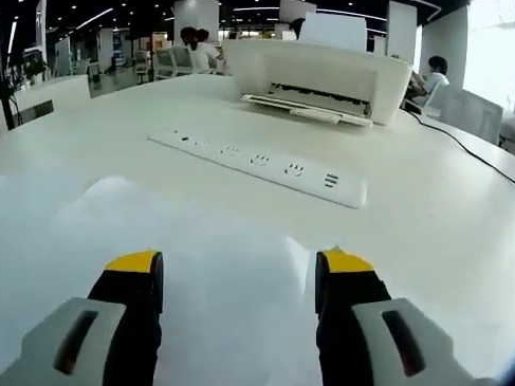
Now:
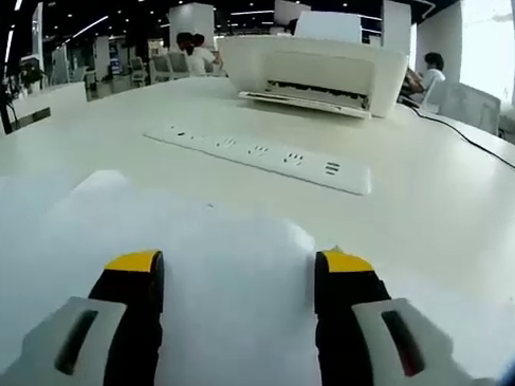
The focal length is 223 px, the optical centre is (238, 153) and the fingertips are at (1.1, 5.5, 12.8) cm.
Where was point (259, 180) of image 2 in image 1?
[260, 190]
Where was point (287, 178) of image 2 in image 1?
[287, 189]
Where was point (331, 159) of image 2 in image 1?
[331, 170]
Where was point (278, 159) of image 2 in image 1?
[279, 169]
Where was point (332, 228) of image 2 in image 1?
[329, 239]
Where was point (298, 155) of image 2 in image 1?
[299, 166]
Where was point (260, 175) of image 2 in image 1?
[261, 185]
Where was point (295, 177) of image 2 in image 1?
[295, 189]
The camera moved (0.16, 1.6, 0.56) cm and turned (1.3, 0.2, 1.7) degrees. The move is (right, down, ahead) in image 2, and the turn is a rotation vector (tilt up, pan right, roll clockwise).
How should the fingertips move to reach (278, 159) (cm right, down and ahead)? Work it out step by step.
Same point in image 1: (279, 169)
Lens distortion: small
Corrected for the turn = (279, 169) rotated by (-1.3, -0.2, -1.7) degrees = (279, 173)
Shift in y = 173 - 159 = 14 px
Pixels from centre = 173 - 153 = 20 px
Depth = (focal length * move down - pixels from centre * move ahead) / shift = (223 * 1.6 - 20 * 0.56) / 14 = (356.8 - 11.2) / 14 = 345.6 / 14 = 24.7 cm
Right of the camera = (x - centre x) * depth / focal length = (278 - 238) * 24.7 / 223 = 4.4 cm
Down from the camera = (y - centre y) * depth / focal length = (159 - 153) * 24.7 / 223 = 0.7 cm
Offset = (right, down, depth) - fingertips = (4.4, 0.7, 24.7) - (1.1, 5.5, 12.8) = (3.3, -4.8, 11.9) cm
Would the fingertips close on that exact spot? no
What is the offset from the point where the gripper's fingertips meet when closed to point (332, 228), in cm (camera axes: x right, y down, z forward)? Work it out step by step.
Same point in image 1: (329, 239)
Lens distortion: too large to triangulate
Depth ≈ 14.8 cm
Right of the camera ≈ 6.9 cm
Down from the camera ≈ 5.6 cm
Offset = (right, down, depth) - fingertips = (6.9, 5.6, 14.8) - (1.1, 5.5, 12.8) = (5.8, 0.1, 2.0) cm
Would the fingertips close on that exact spot? no
